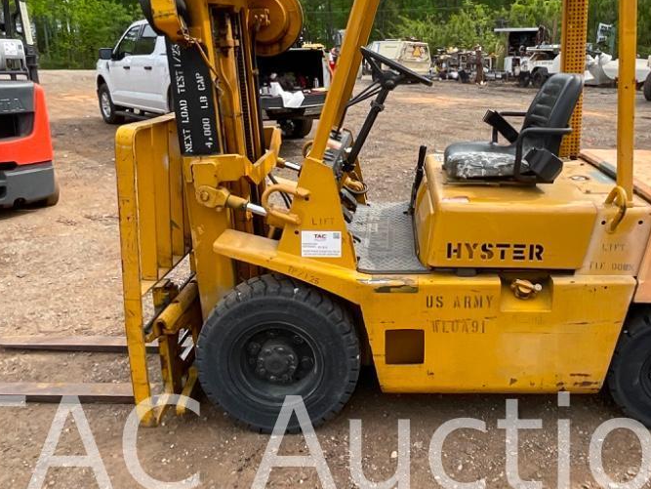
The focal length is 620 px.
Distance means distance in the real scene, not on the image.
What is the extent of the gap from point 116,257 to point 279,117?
5.21 m

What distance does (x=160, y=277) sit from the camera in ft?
11.5

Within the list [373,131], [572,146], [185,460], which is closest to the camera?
[185,460]

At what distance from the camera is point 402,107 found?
17683 mm

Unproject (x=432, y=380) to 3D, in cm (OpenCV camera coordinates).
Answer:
(56, 70, 325)

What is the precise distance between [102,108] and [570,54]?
12.8 metres

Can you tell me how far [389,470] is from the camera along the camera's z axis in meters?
3.11

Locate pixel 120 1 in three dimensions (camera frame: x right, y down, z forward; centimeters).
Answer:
(-1544, -1847, 4769)

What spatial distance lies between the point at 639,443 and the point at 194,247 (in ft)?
8.55

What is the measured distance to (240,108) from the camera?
362 centimetres

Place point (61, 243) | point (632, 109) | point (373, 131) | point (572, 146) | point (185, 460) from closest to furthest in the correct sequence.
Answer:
point (632, 109) → point (185, 460) → point (572, 146) → point (61, 243) → point (373, 131)

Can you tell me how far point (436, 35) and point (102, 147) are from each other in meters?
28.7

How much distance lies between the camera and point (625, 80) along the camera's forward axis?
8.72 feet

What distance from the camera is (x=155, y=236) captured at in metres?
3.41

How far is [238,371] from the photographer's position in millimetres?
3401

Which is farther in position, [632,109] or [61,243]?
[61,243]

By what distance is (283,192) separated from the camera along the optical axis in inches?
132

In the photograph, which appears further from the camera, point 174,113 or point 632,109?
point 174,113

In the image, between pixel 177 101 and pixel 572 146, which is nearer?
pixel 177 101

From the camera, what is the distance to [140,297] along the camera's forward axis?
325 centimetres

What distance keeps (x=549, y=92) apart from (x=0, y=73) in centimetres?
639

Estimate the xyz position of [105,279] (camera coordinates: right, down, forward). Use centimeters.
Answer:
(-189, 29, 569)

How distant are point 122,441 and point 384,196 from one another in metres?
5.11
